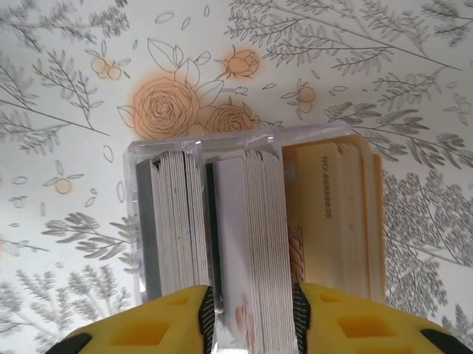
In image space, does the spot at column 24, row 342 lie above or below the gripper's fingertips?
below
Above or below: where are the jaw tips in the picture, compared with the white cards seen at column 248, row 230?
below
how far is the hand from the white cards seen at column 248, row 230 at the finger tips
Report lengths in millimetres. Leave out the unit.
37
